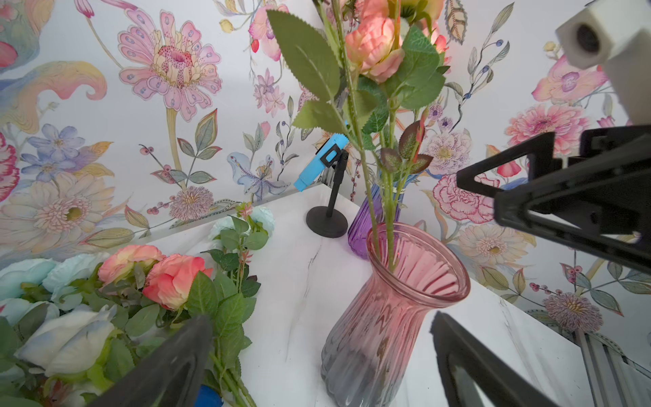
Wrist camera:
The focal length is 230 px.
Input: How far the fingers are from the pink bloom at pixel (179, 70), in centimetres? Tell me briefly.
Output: About 44.6 centimetres from the pink bloom at pixel (179, 70).
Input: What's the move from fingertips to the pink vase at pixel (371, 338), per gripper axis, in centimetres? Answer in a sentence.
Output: The move is 5.2 centimetres right, 14.2 centimetres down and 8.9 centimetres forward.
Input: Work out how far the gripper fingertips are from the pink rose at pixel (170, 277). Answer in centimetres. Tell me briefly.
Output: 27.5 centimetres in a straight line.
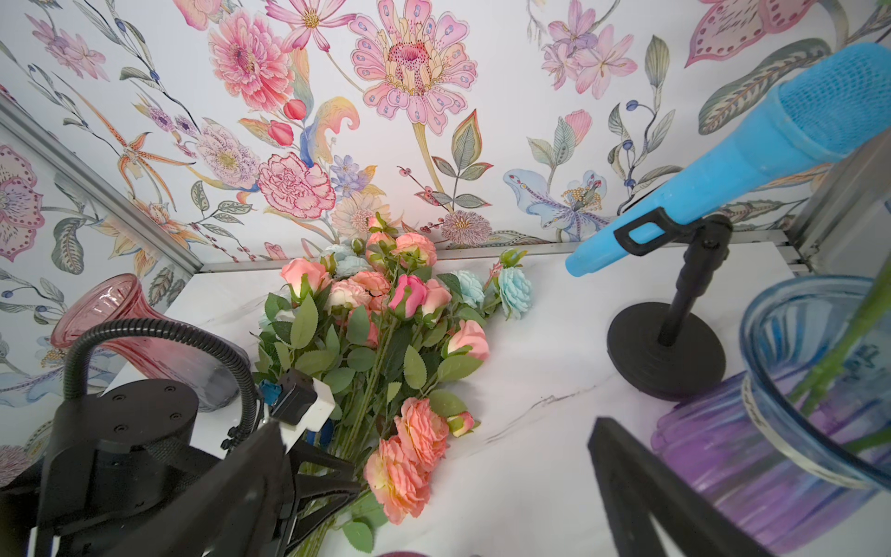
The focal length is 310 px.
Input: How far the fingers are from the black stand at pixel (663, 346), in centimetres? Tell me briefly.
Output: About 37.1 centimetres from the black stand at pixel (663, 346).
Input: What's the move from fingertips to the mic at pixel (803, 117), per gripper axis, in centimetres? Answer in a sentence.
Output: The move is 18.8 centimetres right, 8.1 centimetres up and 11.4 centimetres forward.
